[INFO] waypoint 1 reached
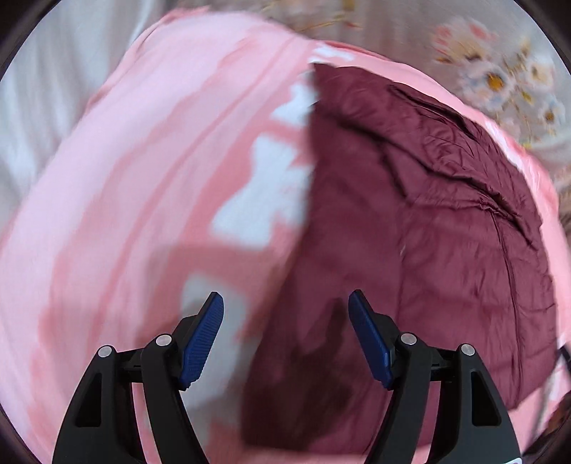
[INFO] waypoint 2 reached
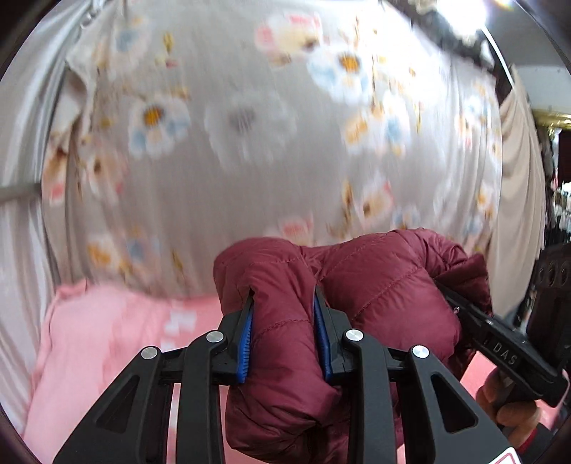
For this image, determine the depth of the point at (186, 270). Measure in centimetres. That's 59.3 centimetres.
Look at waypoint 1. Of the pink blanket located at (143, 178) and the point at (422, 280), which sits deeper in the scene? Farther: the pink blanket located at (143, 178)
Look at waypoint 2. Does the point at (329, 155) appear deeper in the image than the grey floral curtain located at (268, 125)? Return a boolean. true
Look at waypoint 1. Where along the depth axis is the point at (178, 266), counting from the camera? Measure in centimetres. About 15.5 centimetres from the camera.
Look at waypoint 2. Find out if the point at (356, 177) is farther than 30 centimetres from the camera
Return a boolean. true
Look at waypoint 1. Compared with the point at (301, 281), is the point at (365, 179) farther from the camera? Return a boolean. true
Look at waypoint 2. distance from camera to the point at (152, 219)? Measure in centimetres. Somewhere near 49.9 centimetres.
